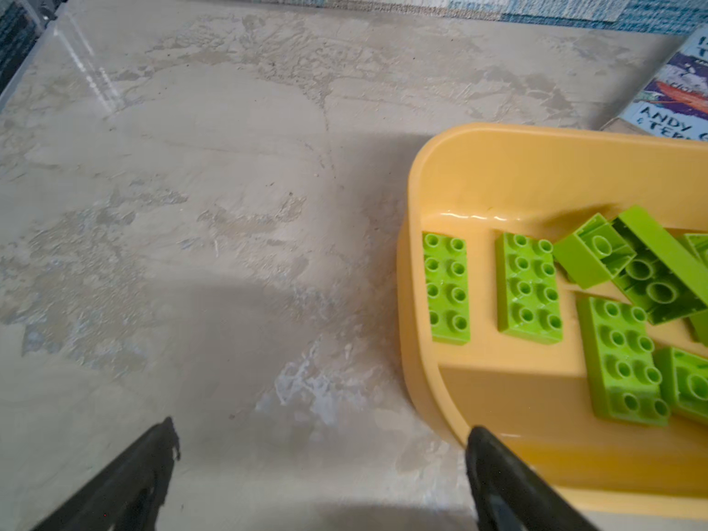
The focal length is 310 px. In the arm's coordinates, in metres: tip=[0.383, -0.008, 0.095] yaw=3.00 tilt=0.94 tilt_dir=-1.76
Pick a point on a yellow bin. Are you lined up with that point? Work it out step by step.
Yellow bin: pixel (475, 219)
Spot straight below the gripper: (318, 441)
Error right in the picture ≈ 0.107 m
Error up in the picture ≈ 0.126 m
Picture right, in the arm's axes = (cos(yaw), sin(yaw)) = (cos(3.00), sin(3.00)) = (-0.990, 0.141)
Picture up, in the arm's axes = (-sin(yaw), cos(yaw)) = (-0.141, -0.990)
Move = error right * picture right + error up * picture up = 0.107 * (-0.990, 0.141) + 0.126 * (-0.141, -0.990) = (-0.124, -0.110) m
New position = tip + move = (0.383, -0.008) + (-0.124, -0.110) = (0.259, -0.118) m
Length of the move = sqrt((-0.124)^2 + (-0.110)^2) = 0.166 m
Lined up (within 0.02 m)? 0.166 >= 0.02, so no
